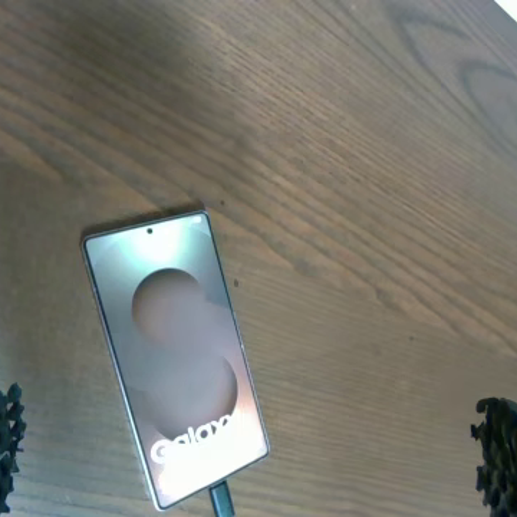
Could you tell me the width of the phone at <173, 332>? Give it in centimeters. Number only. 7.6
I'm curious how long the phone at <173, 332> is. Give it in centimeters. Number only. 16.0
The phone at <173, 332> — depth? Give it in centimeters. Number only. 27.3
